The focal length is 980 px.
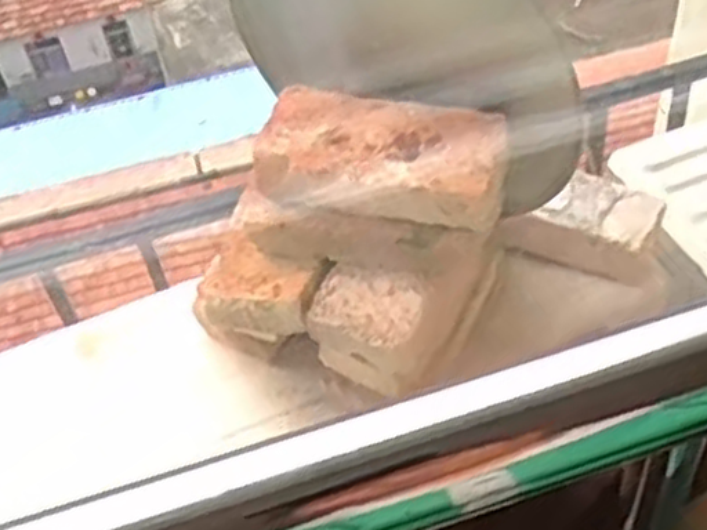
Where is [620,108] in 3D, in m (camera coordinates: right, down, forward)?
(0.390, -0.228, 1.428)

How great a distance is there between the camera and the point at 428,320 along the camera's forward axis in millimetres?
955

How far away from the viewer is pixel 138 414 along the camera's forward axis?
3.771 feet

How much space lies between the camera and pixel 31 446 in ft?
3.682

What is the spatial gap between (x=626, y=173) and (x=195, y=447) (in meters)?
0.707

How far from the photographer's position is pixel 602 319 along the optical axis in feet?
3.884

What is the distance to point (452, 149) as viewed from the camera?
91.7cm

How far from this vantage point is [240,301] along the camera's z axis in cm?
98.6

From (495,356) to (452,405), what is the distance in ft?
2.974

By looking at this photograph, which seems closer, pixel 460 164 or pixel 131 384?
pixel 460 164

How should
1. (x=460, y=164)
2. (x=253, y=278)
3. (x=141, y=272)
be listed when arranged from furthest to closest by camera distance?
(x=141, y=272) → (x=253, y=278) → (x=460, y=164)

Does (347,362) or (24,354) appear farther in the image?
(24,354)

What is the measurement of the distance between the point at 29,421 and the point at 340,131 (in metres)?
0.500

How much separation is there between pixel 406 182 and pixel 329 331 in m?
0.175

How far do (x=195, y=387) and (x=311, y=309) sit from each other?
0.249 metres

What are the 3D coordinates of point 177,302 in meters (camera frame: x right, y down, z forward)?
(-0.207, 0.045, 1.159)

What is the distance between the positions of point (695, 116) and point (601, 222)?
1.321ft

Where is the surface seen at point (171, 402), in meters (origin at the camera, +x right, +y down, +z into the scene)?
(-0.213, 0.161, 1.158)

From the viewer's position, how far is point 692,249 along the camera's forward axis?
1232 mm

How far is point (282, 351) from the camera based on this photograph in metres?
1.084

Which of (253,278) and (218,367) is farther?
(218,367)

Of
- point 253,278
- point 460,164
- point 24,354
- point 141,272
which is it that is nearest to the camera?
point 460,164

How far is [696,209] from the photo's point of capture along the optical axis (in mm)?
1265
